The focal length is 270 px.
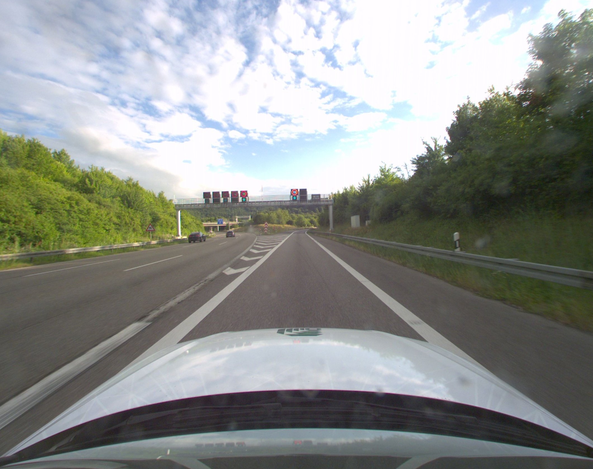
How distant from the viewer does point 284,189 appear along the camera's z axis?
51.9 meters

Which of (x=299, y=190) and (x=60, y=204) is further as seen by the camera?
(x=299, y=190)

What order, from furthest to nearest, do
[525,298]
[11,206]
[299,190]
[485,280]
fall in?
[299,190], [11,206], [485,280], [525,298]

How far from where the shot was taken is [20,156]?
32.6m

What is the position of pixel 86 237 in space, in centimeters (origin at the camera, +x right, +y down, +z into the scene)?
(-1971, 22, 2527)

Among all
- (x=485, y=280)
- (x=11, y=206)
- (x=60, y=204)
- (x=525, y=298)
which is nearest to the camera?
(x=525, y=298)

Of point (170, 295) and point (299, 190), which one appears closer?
point (170, 295)

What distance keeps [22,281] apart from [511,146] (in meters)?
20.6

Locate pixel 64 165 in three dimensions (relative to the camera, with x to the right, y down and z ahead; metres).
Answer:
(-39.07, -11.55, 44.92)

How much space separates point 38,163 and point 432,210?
46.8 metres

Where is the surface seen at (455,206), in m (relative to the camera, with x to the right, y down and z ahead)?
(9.43, -1.62, 15.99)

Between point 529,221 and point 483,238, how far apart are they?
2136 mm

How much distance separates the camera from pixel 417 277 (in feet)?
27.3

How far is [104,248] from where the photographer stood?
74.1ft

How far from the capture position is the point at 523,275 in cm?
568

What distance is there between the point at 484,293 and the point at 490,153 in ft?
32.1

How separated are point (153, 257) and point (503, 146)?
19.7 m

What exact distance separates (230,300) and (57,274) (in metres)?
9.08

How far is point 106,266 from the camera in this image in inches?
496

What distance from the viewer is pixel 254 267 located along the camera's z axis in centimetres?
1074

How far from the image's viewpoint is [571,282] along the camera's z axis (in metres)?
4.71

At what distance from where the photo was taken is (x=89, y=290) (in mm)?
7018

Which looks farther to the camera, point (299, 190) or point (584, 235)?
point (299, 190)
